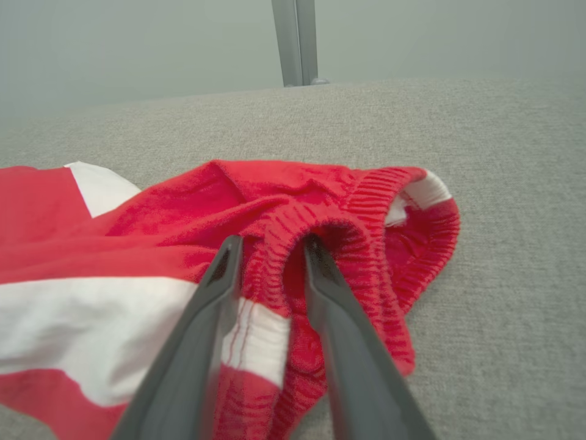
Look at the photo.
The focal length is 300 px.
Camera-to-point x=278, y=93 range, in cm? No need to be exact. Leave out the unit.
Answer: 30
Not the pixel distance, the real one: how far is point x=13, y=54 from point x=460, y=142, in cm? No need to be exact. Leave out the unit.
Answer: 90
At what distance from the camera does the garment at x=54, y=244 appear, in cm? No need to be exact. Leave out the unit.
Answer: 12
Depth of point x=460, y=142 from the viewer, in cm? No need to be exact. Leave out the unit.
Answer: 21
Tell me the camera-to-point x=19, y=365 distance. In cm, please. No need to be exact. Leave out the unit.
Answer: 10
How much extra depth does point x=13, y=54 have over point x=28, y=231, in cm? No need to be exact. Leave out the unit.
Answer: 46
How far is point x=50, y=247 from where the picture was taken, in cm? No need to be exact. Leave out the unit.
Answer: 12
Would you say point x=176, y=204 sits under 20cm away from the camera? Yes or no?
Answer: yes
